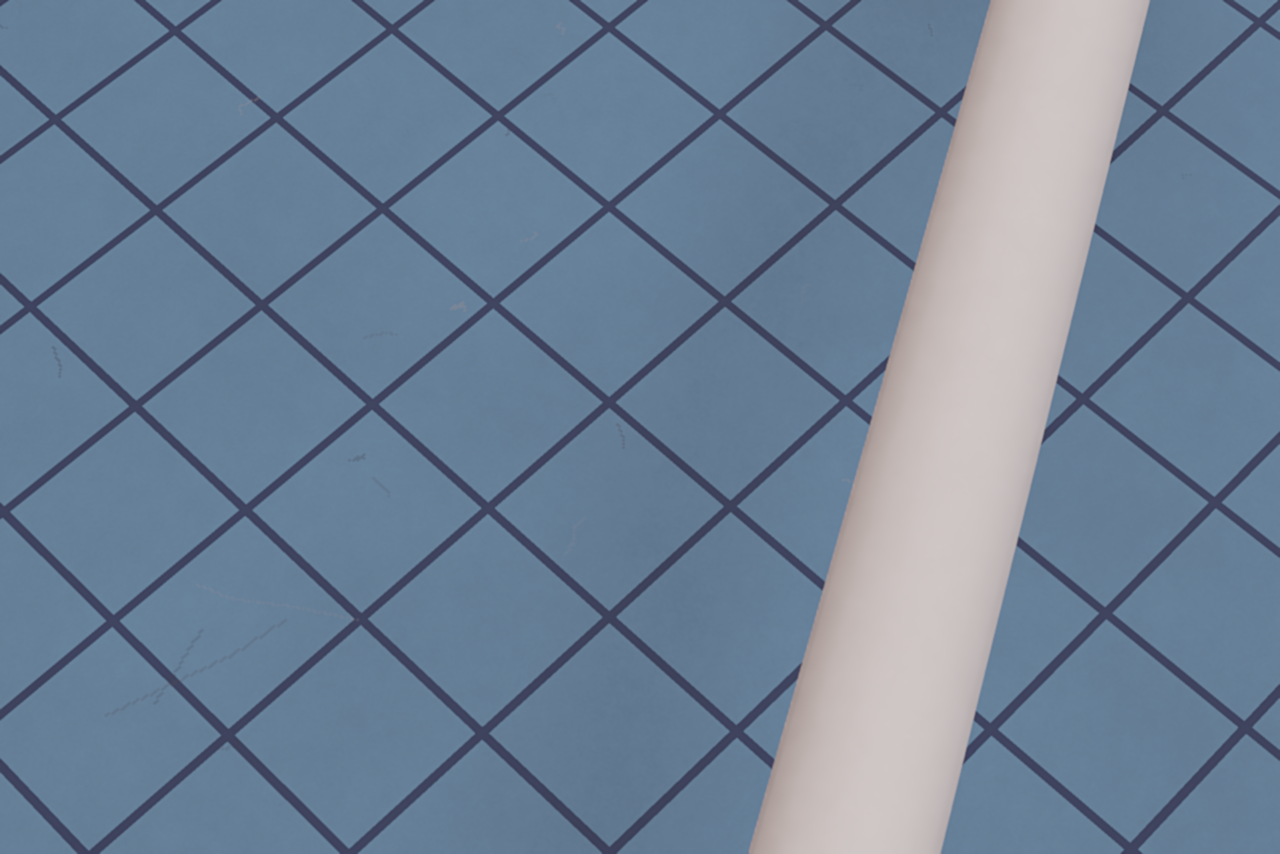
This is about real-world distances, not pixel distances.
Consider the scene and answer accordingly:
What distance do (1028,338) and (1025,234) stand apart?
12 mm

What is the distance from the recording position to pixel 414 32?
555 millimetres

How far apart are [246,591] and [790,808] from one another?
265 mm

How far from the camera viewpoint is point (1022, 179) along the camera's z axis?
0.894 feet

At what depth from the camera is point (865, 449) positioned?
264mm

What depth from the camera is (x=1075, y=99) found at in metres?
0.278

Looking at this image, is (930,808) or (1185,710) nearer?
(930,808)

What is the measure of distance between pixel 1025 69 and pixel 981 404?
43 mm

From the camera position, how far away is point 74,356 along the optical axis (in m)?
0.515

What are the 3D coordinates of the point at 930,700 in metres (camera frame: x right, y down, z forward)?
(0.028, 0.026, 0.244)

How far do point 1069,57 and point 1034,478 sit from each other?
0.227 metres

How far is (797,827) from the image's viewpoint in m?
0.238

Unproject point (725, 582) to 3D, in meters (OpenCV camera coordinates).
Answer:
(0.016, 0.030, 0.489)

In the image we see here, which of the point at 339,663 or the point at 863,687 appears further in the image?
the point at 339,663

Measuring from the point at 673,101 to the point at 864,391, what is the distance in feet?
0.267

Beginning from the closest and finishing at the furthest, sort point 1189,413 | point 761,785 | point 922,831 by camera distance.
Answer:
point 922,831, point 761,785, point 1189,413

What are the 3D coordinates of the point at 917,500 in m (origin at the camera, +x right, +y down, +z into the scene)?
(0.028, 0.007, 0.253)

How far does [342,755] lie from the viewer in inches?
18.57

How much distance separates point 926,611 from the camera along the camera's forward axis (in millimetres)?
247

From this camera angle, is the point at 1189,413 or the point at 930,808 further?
the point at 1189,413

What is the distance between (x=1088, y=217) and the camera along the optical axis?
0.276m

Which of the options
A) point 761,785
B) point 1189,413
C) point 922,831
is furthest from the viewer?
point 1189,413
